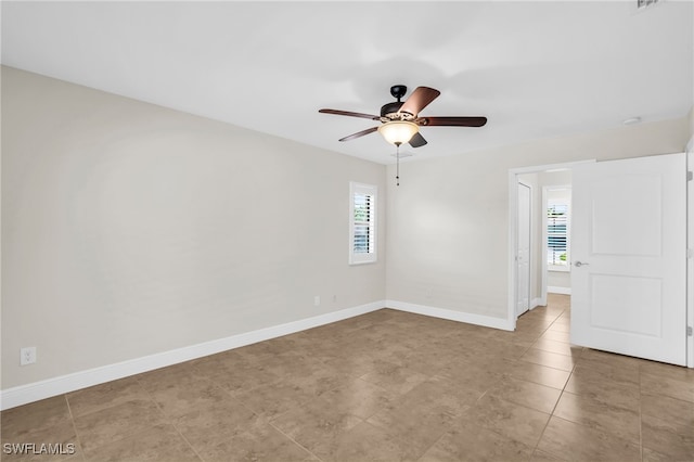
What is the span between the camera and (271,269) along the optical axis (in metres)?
4.23

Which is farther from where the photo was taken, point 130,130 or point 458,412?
point 130,130

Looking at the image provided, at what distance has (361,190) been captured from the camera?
5.55 metres

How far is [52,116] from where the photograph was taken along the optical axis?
8.86 ft

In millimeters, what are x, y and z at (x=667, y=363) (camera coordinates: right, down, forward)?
(3321, 1377, 3414)

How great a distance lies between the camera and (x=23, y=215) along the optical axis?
2576 millimetres

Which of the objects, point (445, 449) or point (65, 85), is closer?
point (445, 449)

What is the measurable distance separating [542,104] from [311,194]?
2.95m

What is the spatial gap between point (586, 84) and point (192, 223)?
3900mm

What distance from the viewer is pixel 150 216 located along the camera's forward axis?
3.21 meters

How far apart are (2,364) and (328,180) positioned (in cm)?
383

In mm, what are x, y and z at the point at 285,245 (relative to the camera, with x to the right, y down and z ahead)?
(-819, 196, 4402)

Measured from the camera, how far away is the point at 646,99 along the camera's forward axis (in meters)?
3.04

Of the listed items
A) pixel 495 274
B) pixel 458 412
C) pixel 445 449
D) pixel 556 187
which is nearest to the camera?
pixel 445 449

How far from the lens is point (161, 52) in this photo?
2.33 meters

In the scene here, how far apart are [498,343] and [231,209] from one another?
3.61m

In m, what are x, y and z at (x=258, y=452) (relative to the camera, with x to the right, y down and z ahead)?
(-0.54, 1.36, 2.02)

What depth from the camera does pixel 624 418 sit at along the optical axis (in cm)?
239

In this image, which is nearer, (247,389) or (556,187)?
(247,389)

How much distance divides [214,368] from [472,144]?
4254mm

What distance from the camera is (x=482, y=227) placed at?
491 cm

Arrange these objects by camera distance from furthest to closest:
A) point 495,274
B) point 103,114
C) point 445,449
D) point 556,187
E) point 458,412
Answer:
point 556,187 → point 495,274 → point 103,114 → point 458,412 → point 445,449

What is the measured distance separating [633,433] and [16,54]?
5019 millimetres
